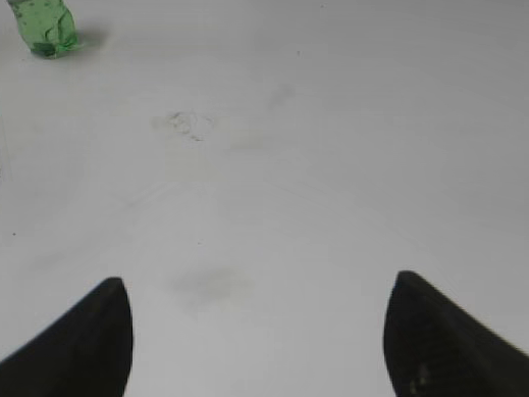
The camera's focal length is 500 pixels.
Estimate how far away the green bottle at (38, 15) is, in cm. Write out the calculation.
Real size ≈ 5.3 cm
Endpoints: (19, 25), (64, 4)
Size in pixels = √((64 − 19)² + (25 − 4)²) = 50 px
Depth = focal length × real size ÷ size in pixels = 500 × 5.3 ÷ 50 = 53.0 cm
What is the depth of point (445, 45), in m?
0.535
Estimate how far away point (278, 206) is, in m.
0.416
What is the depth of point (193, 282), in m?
0.377
